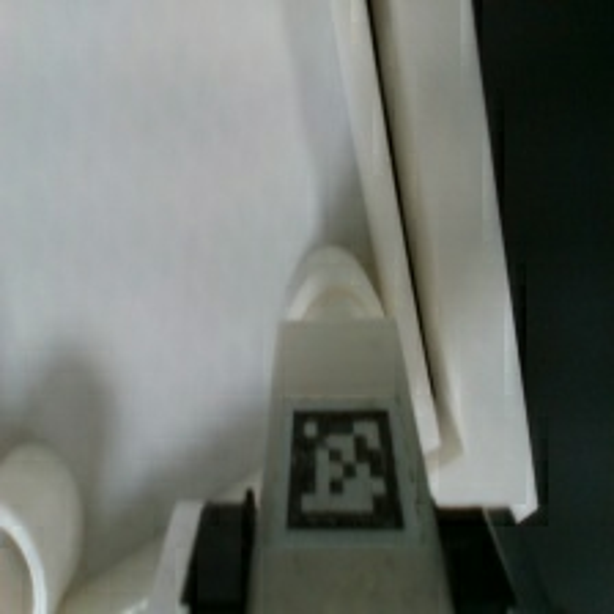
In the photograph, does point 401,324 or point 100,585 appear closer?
point 401,324

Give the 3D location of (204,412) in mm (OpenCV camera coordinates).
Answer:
(-38, 22, 154)

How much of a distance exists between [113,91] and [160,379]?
0.184 ft

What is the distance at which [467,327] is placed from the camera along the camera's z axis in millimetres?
127

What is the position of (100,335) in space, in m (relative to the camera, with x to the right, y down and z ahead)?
(-0.073, 0.007, 0.150)

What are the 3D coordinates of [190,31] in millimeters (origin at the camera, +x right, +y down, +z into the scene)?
(-39, -49, 139)

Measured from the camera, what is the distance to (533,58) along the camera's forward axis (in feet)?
0.473

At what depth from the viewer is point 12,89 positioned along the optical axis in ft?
0.463

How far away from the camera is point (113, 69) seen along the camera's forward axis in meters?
0.141

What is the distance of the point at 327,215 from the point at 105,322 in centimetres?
7.9

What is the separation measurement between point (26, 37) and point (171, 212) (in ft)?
0.180

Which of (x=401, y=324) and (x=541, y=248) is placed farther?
(x=541, y=248)

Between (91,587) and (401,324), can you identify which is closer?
(401,324)

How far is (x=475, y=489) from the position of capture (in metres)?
0.134

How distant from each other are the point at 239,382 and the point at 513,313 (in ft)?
0.322

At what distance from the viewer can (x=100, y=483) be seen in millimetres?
156

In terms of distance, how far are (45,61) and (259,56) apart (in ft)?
0.227

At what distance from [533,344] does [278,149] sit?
3.87 inches

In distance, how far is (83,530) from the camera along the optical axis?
157 mm

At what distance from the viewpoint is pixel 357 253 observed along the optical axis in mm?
148

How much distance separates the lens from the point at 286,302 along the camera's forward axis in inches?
5.81
